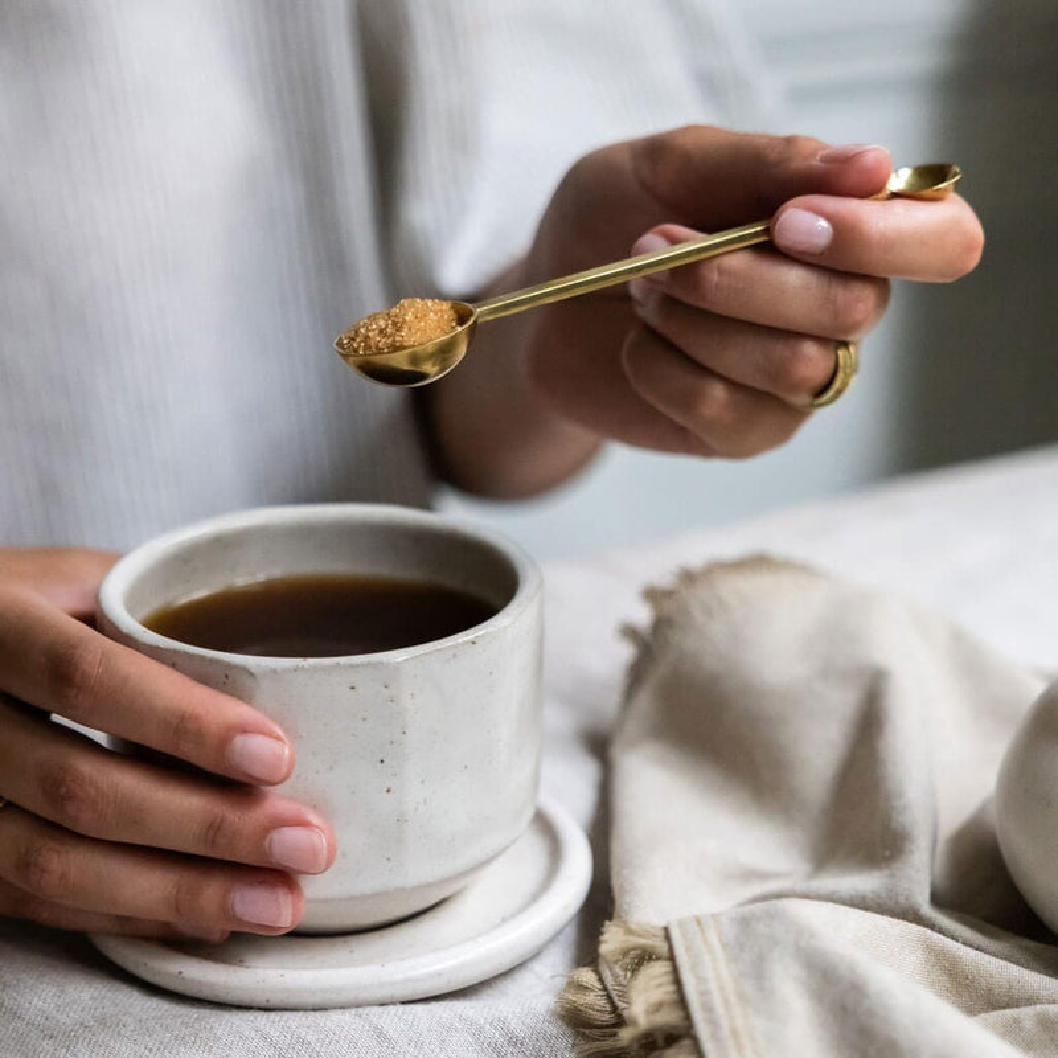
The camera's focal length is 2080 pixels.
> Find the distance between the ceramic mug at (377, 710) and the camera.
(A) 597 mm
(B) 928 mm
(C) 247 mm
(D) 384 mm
D
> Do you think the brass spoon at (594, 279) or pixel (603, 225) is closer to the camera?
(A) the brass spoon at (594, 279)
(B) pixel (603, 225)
A
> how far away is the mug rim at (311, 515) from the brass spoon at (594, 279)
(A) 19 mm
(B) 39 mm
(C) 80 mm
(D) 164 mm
C
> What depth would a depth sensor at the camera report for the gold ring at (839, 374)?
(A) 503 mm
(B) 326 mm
A
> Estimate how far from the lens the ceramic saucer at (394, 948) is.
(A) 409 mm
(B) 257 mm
A
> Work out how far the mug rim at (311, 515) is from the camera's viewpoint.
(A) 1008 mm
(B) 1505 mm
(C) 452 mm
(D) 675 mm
C
